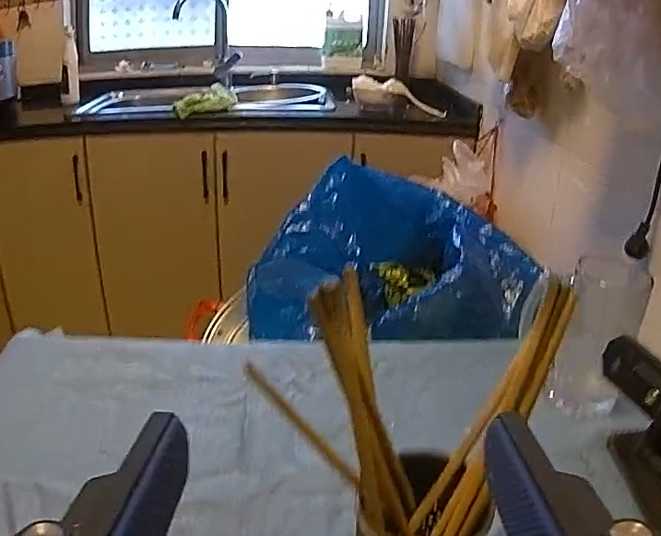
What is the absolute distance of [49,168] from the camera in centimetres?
144.2

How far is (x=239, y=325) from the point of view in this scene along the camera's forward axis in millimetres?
972

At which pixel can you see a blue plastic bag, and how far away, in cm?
(396, 262), 93.3 cm

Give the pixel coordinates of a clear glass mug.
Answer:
(597, 337)

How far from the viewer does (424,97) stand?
5.703 feet

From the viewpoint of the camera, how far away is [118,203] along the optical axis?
4.941ft

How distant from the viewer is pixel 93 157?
1.440 metres

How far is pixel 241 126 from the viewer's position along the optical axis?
4.727ft

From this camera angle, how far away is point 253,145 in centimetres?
146.2

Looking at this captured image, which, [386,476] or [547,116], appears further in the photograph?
[547,116]

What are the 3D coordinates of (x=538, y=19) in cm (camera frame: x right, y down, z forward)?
(35.7, -42.9, 86.4)

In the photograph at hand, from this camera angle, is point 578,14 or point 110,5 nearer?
point 578,14

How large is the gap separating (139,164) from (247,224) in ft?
1.125

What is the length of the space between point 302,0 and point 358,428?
6.341 ft

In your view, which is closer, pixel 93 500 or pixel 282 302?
pixel 93 500

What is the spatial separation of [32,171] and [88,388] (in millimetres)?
1166

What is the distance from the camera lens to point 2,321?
159.5cm

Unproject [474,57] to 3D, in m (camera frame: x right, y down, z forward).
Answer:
(0.399, -0.588, 1.472)

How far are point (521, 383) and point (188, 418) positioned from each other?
0.318 metres
